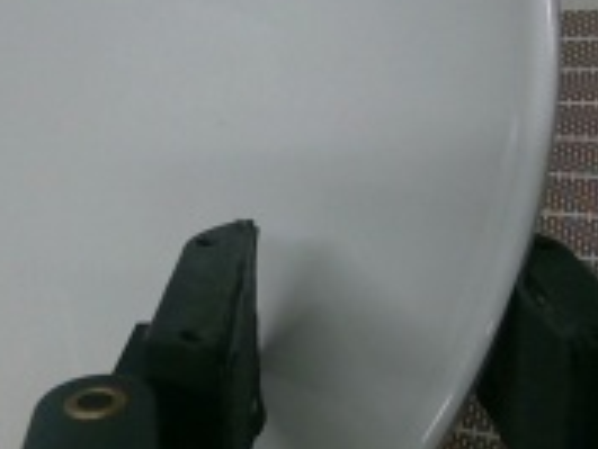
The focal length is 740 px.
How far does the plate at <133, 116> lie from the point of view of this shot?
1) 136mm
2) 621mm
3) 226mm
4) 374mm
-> 1
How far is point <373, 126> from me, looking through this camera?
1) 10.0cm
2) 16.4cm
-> 1
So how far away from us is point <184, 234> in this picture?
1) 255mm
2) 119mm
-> 2
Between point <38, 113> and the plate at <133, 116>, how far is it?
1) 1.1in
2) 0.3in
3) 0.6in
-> 1
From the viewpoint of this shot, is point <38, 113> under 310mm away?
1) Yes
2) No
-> 1
